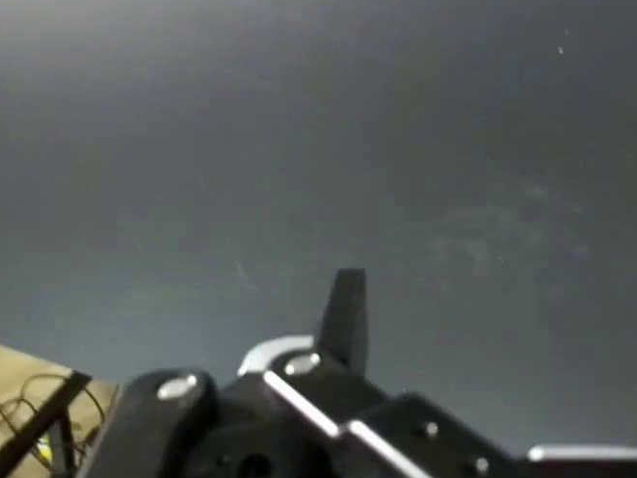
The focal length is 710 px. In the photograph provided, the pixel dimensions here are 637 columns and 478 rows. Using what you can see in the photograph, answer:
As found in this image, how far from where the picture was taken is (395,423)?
9.3cm

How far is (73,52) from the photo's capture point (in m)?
0.580

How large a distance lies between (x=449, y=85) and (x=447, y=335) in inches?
8.93

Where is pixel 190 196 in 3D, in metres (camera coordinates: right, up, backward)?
(-0.105, 0.037, -0.618)

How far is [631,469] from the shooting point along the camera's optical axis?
0.089 meters

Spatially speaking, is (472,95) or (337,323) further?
(472,95)

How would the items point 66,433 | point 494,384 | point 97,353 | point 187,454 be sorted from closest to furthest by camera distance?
point 187,454 < point 494,384 < point 97,353 < point 66,433

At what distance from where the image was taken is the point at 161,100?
57.6 cm

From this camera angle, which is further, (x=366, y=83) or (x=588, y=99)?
(x=366, y=83)

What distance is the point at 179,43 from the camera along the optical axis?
0.542 meters

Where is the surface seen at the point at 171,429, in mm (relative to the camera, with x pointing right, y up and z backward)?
(-20, -26, -104)

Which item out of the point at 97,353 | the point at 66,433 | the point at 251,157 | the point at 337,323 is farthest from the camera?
the point at 66,433

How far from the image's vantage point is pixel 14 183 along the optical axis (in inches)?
26.76

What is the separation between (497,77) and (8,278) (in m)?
0.532

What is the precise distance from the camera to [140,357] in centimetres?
75.6

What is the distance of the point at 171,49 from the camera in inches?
21.56

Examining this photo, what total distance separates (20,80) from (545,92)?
421mm

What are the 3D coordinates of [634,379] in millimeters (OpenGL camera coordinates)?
(264, -118, -563)

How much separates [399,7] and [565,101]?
12.9 centimetres

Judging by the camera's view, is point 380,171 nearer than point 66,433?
Yes

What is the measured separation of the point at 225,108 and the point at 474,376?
1.021 ft

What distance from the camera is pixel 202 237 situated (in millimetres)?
639

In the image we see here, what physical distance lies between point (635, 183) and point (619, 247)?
0.179 feet
